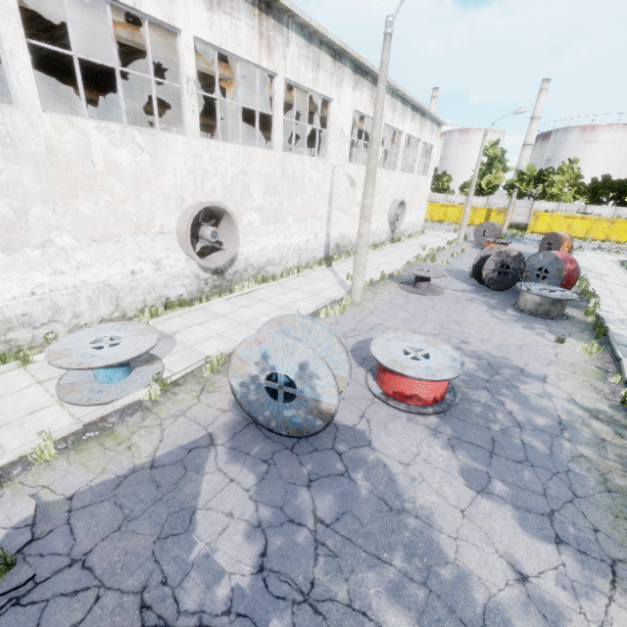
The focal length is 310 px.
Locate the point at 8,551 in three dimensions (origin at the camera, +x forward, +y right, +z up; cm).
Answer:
(379, -368, -287)

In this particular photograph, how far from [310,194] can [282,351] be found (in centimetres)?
1228

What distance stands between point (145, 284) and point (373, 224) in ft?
55.3

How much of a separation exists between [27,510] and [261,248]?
436 inches

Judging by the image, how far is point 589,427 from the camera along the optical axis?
6535mm

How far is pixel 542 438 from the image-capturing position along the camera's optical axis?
20.2 ft

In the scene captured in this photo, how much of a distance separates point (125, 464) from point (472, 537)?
5.29 metres

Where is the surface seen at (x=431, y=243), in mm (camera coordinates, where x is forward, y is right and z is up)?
(27125, 10214, 6061)

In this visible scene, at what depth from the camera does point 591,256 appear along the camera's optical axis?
26.4 metres

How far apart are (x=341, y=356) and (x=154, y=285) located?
7329 millimetres

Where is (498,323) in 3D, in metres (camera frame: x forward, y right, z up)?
(11.43, 6.73, -0.38)

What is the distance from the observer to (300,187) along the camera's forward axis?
14766mm

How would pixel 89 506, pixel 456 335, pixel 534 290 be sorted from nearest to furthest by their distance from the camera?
pixel 89 506, pixel 456 335, pixel 534 290

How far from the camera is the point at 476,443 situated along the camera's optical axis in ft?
19.5

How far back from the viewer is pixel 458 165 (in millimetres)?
72625

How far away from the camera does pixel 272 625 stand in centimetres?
333

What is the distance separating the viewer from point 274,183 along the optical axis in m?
13.3

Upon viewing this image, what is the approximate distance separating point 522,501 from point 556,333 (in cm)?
832

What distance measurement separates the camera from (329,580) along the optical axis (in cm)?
374

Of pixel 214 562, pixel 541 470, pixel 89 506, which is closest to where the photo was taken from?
pixel 214 562

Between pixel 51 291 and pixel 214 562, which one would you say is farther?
pixel 51 291

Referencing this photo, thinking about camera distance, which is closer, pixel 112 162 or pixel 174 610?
pixel 174 610
